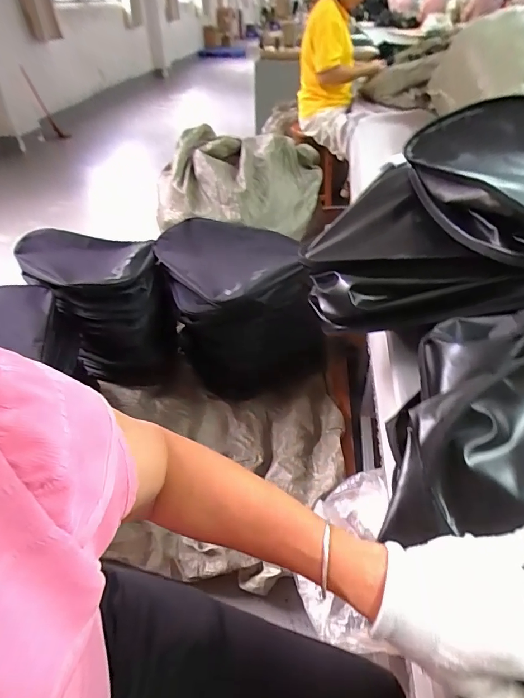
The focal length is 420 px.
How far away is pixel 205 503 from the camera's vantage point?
13.53 inches

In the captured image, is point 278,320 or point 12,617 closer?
point 12,617

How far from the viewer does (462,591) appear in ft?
0.945

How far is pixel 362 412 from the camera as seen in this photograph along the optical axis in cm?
136.1

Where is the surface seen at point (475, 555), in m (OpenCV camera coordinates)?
(0.154, 0.149, 0.299)

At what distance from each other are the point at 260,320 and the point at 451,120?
0.702m

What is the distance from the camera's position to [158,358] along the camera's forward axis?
4.761ft

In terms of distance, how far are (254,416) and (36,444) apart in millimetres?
1198

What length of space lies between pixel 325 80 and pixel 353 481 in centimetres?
211.7

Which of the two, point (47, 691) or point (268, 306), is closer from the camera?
point (47, 691)

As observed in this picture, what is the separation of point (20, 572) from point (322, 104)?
2.454 metres

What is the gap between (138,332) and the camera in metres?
1.254

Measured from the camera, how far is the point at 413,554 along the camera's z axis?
31.9 centimetres

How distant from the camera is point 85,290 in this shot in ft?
3.932

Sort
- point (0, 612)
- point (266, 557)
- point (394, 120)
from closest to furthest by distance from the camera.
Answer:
point (0, 612) → point (266, 557) → point (394, 120)

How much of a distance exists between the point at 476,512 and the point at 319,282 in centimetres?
42.6

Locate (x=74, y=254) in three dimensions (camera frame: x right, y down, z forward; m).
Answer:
(-0.643, -0.323, 1.428)

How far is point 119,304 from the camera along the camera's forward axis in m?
1.231

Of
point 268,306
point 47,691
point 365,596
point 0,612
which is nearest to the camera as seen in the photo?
point 0,612

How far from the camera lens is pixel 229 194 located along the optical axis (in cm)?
155.4

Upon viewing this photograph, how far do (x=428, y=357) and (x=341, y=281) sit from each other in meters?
0.186

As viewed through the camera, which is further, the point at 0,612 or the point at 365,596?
the point at 365,596

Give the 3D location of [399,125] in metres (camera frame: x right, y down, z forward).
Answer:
(0.606, -0.986, 1.839)
